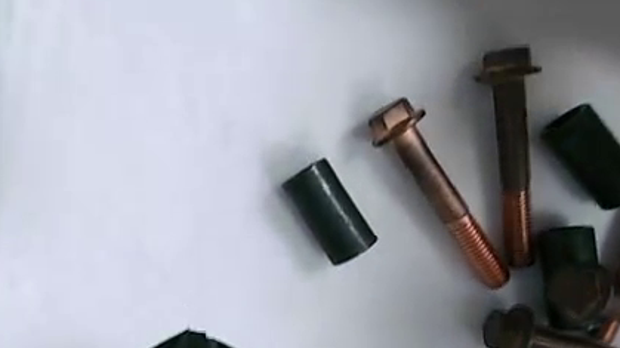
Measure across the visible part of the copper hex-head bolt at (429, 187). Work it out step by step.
Physical size ≈ 6.8 cm
Endpoints: (387, 107), (478, 277)
Size in the image = sqrt((478 - 387)^2 + (277 - 107)^2) = 193 px
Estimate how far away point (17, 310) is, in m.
0.235
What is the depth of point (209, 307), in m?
0.236
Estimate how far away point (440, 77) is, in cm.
23.2
